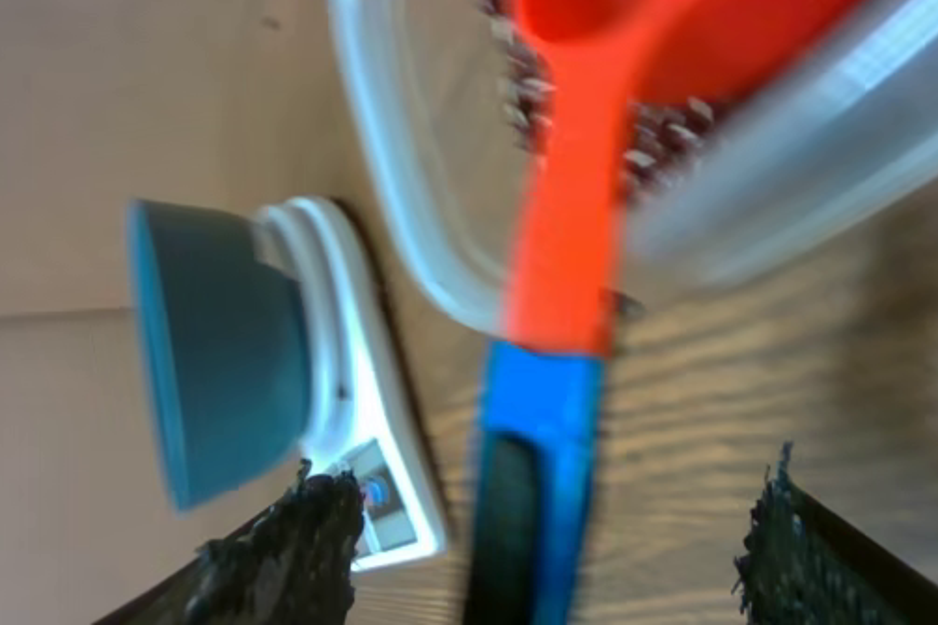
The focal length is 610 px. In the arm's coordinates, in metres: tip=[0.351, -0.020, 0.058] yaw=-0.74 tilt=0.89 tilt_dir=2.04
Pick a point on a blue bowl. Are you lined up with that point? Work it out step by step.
Blue bowl: at (220, 318)
Where the gripper would land if it went straight down: (800, 405)
Offset right in the image ≈ -0.236 m
Offset up in the image ≈ -0.007 m (measured in the arm's xy plane; from this camera angle, the point appears above the landing spot)
Image right, in the arm's axes = (cos(yaw), sin(yaw)) = (cos(-0.74), sin(-0.74)) = (0.738, -0.674)
Image up, in the arm's axes = (-sin(yaw), cos(yaw)) = (0.674, 0.738)
Move = offset right * image right + offset up * image up = -0.236 * (0.738, -0.674) + (-0.007) * (0.674, 0.738) = (-0.179, 0.154) m
New position = tip + move = (0.351, -0.020) + (-0.179, 0.154) = (0.172, 0.134) m
Distance to move = sqrt((-0.179)^2 + 0.154^2) = 0.236 m
Lined up (within 0.02 m)? 0.236 >= 0.02, so no
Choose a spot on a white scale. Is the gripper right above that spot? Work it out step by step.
White scale: at (362, 437)
Where the gripper would land if it went straight down: (800, 405)
Offset right in the image ≈ -0.231 m
Offset up in the image ≈ -0.078 m
Image right, in the arm's axes = (cos(yaw), sin(yaw)) = (cos(-0.74), sin(-0.74)) = (0.738, -0.674)
Image up, in the arm's axes = (-sin(yaw), cos(yaw)) = (0.674, 0.738)
Move = offset right * image right + offset up * image up = -0.231 * (0.738, -0.674) + (-0.078) * (0.674, 0.738) = (-0.223, 0.098) m
New position = tip + move = (0.351, -0.020) + (-0.223, 0.098) = (0.128, 0.078) m
Distance to move = sqrt((-0.223)^2 + 0.098^2) = 0.244 m
Lined up (within 0.02 m)? 0.244 >= 0.02, so no
